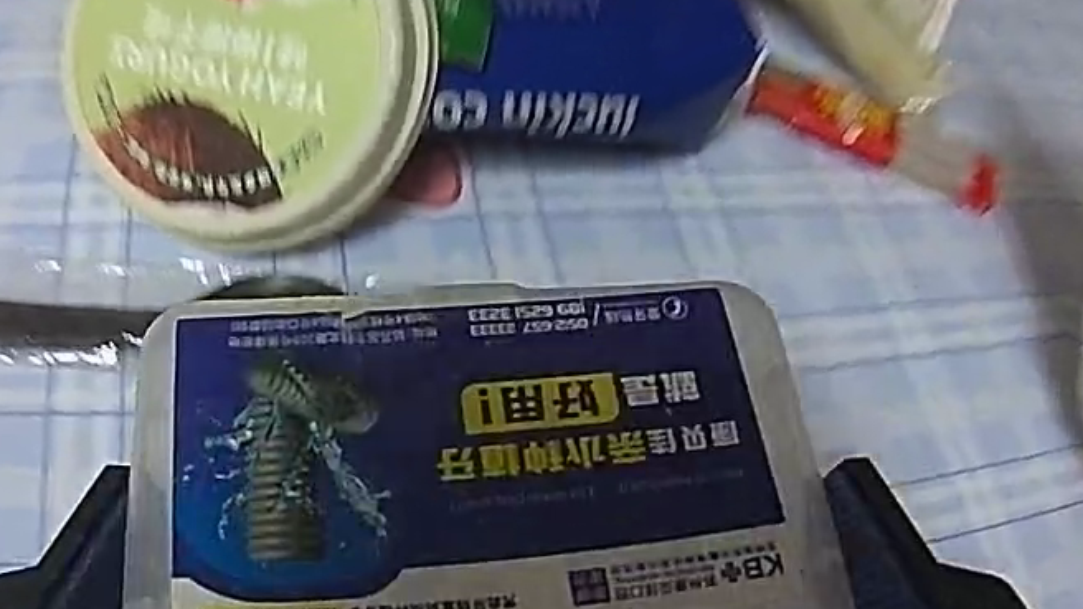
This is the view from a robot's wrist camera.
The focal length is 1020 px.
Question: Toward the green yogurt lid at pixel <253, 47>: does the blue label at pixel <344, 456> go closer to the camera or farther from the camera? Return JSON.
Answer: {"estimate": "farther"}

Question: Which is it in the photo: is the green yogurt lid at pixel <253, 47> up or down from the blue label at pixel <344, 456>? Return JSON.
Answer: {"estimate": "up"}

